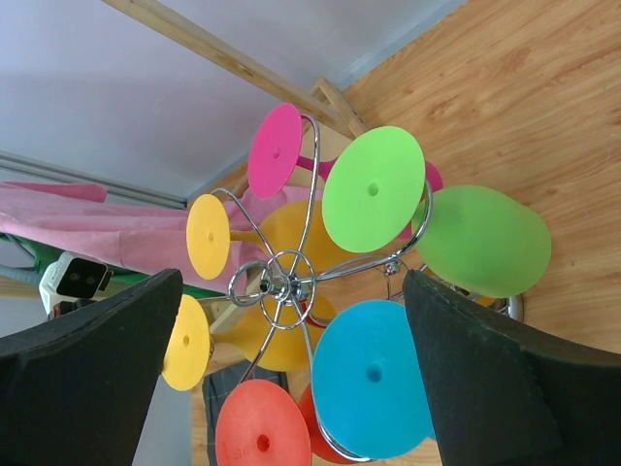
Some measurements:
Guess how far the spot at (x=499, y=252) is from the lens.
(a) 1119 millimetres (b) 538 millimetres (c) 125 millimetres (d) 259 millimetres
d
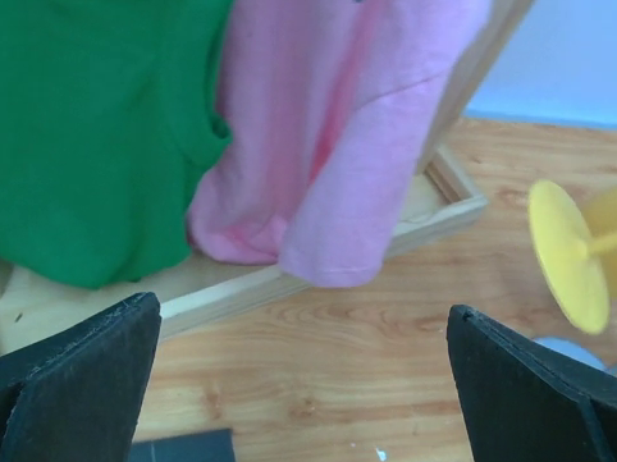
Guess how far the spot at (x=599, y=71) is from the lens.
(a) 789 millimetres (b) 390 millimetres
a
